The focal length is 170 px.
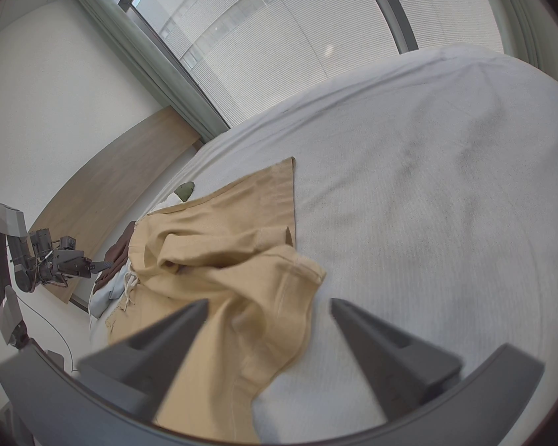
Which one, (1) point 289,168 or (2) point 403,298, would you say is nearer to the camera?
(2) point 403,298

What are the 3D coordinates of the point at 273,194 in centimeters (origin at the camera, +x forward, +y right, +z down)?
(22.5, -0.7, -3.7)

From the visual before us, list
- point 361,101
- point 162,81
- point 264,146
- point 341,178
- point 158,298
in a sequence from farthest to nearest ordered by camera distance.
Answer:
point 162,81, point 264,146, point 361,101, point 158,298, point 341,178

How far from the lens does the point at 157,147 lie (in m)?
0.98

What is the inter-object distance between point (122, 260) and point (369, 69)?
3.721 feet

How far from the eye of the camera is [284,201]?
208mm

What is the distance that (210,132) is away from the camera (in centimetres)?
122.8

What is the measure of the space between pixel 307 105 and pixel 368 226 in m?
0.52

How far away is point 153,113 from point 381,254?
5.416 feet

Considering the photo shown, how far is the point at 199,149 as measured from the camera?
1316mm

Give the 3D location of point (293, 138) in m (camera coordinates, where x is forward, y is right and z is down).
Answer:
(0.345, 0.032, -0.182)

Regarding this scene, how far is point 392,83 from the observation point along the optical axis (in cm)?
29.5

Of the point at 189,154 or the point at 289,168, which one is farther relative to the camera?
the point at 189,154

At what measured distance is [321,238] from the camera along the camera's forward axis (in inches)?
6.01

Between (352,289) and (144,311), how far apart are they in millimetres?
328

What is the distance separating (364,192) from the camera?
6.19 inches

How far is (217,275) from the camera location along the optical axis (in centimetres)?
12.0

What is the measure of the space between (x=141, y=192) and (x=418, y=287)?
1255mm

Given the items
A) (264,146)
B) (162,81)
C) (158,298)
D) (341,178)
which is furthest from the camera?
(162,81)

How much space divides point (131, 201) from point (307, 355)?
117.9 cm

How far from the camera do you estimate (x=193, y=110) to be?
1059mm

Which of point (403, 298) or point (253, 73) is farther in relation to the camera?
point (253, 73)

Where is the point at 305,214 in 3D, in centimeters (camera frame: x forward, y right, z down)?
(18.2, 2.9, -0.9)
